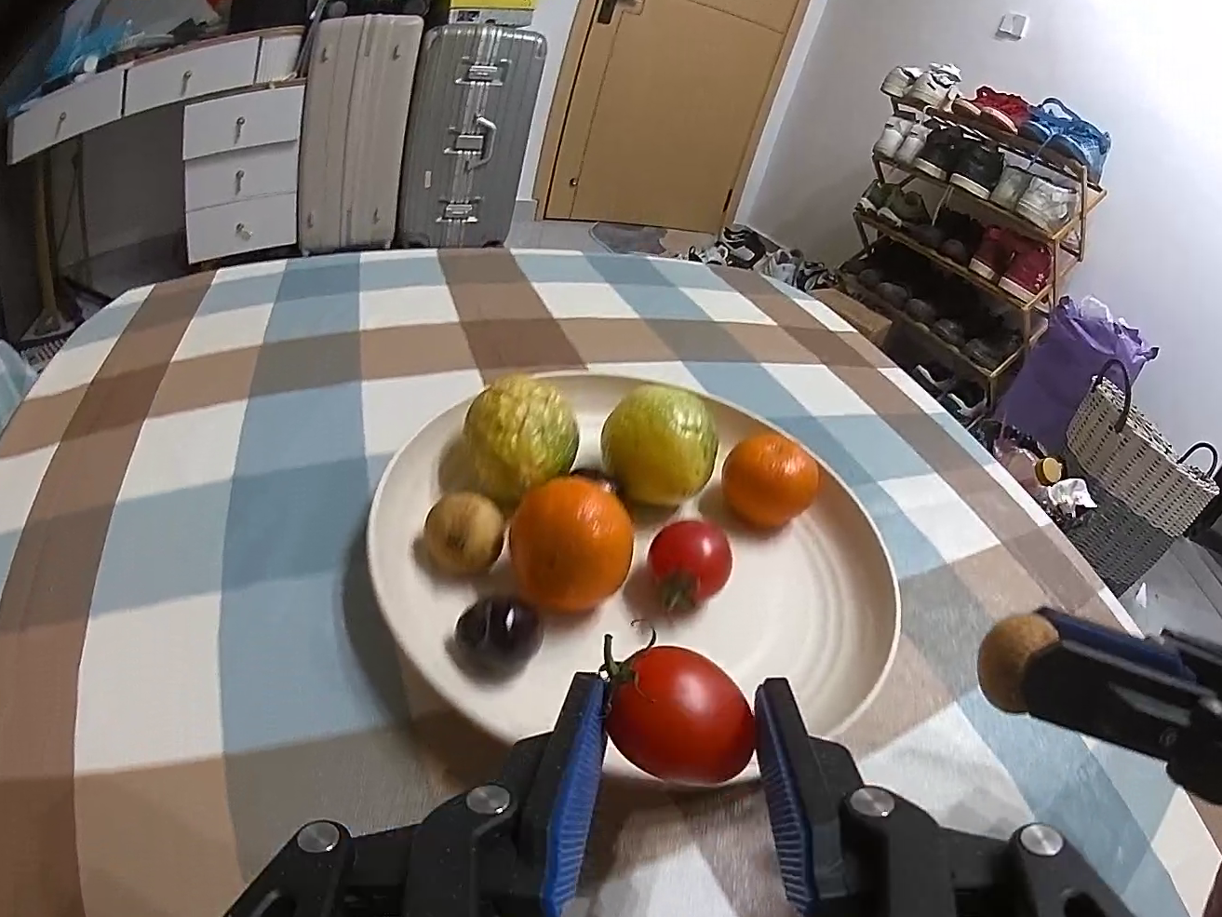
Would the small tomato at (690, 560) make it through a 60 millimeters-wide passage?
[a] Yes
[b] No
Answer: [a] Yes
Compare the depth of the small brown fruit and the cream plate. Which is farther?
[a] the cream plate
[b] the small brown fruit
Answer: [a] the cream plate
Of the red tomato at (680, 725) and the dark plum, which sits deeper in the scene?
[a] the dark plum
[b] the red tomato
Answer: [a] the dark plum
